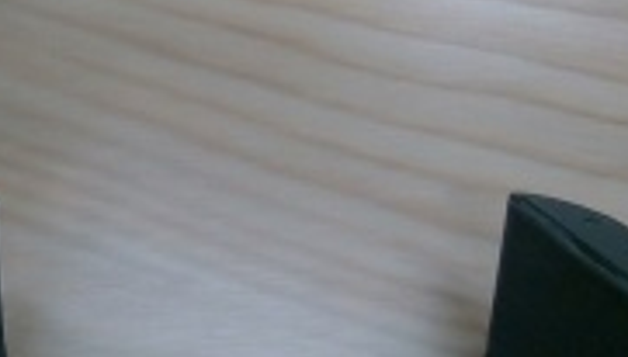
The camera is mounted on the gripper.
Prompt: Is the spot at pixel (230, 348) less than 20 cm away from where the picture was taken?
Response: Yes

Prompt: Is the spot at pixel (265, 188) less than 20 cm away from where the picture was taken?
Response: Yes

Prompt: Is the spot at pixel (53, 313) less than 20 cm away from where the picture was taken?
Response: Yes

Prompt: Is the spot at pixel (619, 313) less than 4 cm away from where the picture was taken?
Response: No

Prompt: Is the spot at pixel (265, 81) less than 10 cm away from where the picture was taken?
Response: No

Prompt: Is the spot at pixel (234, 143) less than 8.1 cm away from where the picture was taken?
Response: No

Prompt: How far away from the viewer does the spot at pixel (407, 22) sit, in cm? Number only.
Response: 15.1

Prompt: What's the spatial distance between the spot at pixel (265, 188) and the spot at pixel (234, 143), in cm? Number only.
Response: 1.0

